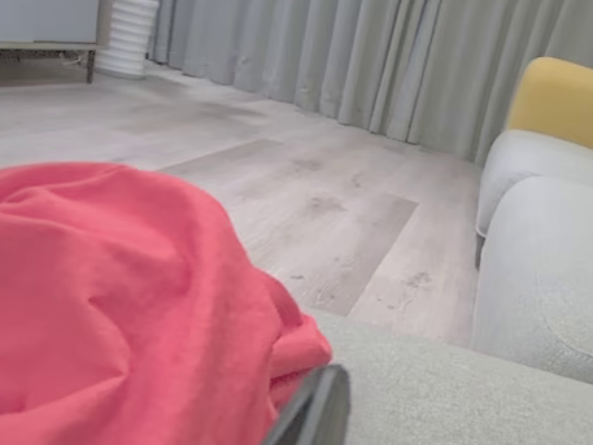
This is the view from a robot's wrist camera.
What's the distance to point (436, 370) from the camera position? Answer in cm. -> Roughly 41.2 cm.
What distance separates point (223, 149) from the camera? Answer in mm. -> Estimated at 2520 mm.
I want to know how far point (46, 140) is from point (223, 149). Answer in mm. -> roughly 606 mm
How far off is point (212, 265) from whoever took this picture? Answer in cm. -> Depth: 24.7 cm.
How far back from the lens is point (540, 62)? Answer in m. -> 2.775 m from the camera.
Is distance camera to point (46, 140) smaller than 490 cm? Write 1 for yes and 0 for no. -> 1
